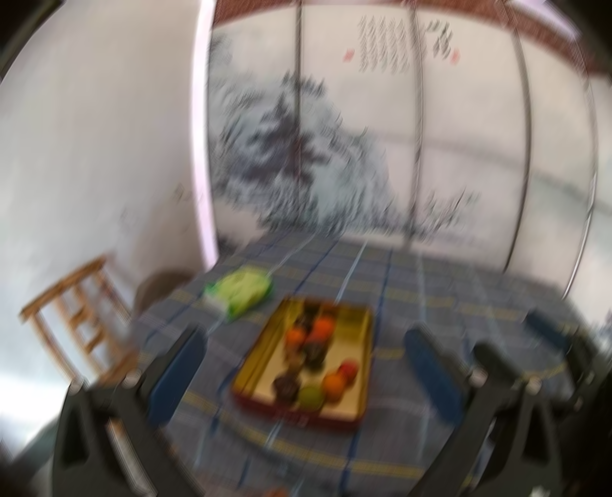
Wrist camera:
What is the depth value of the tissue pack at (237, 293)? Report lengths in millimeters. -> 465 millimetres
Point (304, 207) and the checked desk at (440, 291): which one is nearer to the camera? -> the checked desk at (440, 291)
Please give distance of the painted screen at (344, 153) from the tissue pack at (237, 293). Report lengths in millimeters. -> 707 millimetres
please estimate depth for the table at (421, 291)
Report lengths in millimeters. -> 572 millimetres
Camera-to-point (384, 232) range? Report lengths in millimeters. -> 959 millimetres
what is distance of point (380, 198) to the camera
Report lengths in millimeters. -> 909 millimetres
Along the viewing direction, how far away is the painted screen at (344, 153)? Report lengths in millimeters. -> 870 millimetres
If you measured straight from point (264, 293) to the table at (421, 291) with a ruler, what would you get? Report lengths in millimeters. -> 406 millimetres
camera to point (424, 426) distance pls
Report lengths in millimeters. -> 237 millimetres
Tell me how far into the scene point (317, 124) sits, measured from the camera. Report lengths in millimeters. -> 844 millimetres
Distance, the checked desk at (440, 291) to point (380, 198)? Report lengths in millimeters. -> 482 millimetres
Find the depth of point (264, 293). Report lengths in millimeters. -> 516 millimetres
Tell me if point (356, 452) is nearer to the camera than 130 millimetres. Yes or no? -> no
